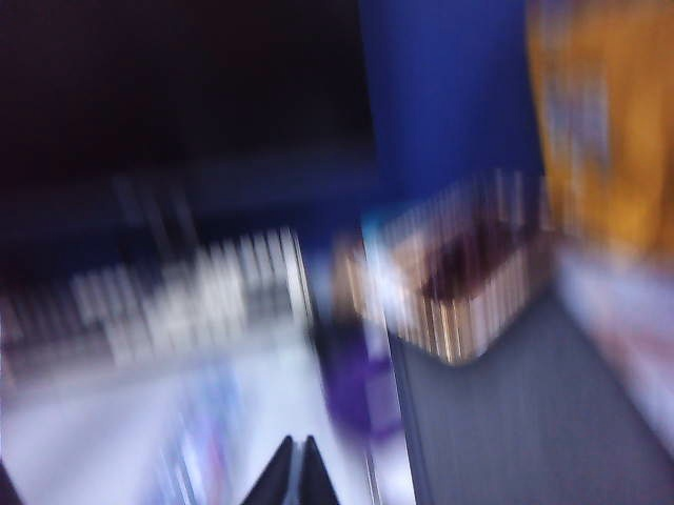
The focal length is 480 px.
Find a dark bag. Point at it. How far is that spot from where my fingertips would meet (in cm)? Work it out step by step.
Where the fingertips would meet: pixel (298, 437), depth ≈ 9.6 cm
Dark bag: pixel (527, 422), depth ≈ 34.3 cm
Forward = object depth - fingertip depth = 34.3 - 9.6 = 24.7 cm
Right of the fingertips ≈ 14.0 cm
Down from the fingertips ≈ 8.5 cm
Total distance = √(forward² + right² + down²) = √(24.7² + 14.0² + 8.5²) = 29.6 cm
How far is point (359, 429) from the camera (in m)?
0.397
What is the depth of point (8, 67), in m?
0.537
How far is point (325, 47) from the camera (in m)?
0.537
